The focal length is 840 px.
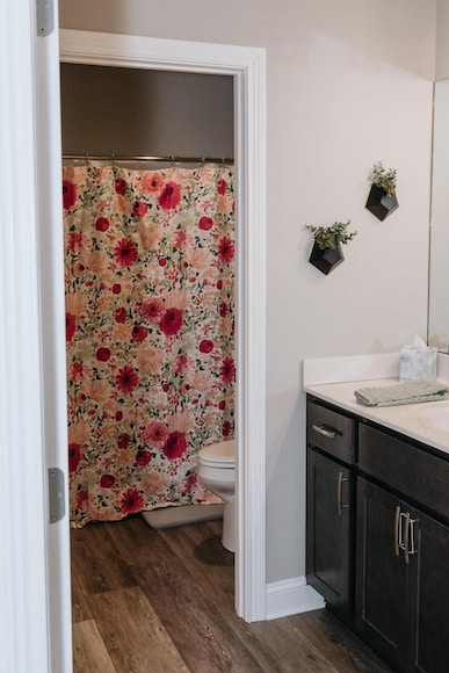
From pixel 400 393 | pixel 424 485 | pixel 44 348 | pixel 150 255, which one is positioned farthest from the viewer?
pixel 150 255

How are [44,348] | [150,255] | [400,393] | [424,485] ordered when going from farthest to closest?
[150,255] → [400,393] → [424,485] → [44,348]

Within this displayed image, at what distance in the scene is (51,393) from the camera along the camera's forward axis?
1261 mm

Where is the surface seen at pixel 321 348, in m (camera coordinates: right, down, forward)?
(0.38, 0.05, 3.26)

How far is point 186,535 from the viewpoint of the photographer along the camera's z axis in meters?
4.18

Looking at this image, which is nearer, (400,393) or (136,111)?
(400,393)

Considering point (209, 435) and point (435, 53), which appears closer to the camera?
point (435, 53)

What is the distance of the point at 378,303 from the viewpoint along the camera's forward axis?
334 centimetres

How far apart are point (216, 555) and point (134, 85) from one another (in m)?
2.44

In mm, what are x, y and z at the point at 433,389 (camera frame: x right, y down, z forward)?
(766, 193, 3035)

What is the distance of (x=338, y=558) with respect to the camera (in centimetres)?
308

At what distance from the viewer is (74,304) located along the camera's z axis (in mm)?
4235

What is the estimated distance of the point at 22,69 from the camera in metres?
1.11

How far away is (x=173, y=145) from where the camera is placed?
4.52 meters

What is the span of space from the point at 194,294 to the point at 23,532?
330 centimetres

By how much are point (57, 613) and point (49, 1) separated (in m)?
0.90

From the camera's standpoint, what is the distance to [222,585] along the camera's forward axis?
3.57 m

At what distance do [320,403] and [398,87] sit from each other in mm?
1279

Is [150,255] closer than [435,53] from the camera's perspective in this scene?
No

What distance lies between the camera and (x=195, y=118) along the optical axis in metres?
4.56

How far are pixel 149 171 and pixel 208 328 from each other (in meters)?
0.88

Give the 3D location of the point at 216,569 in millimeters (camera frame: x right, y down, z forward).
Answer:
(-34, 1030, 3743)

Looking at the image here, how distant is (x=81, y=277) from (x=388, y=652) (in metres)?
2.35
